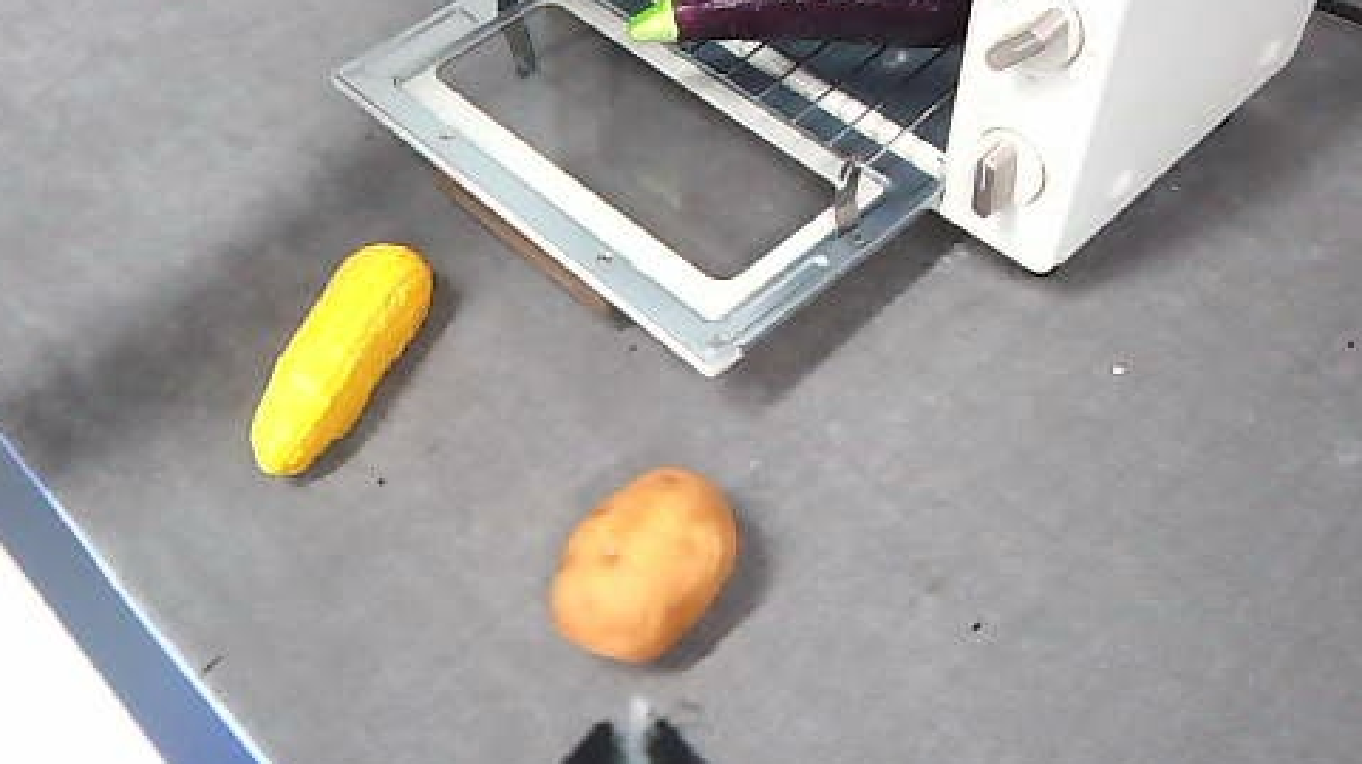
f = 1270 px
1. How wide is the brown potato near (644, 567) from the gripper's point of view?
The width across the brown potato near (644, 567) works out to 6.0 cm.
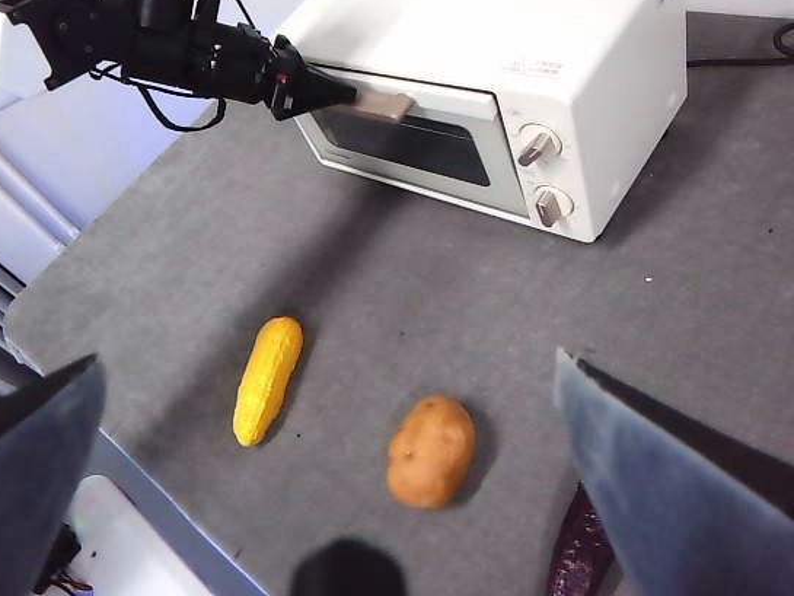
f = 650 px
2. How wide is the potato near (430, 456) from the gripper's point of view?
The width across the potato near (430, 456) works out to 6.0 cm.
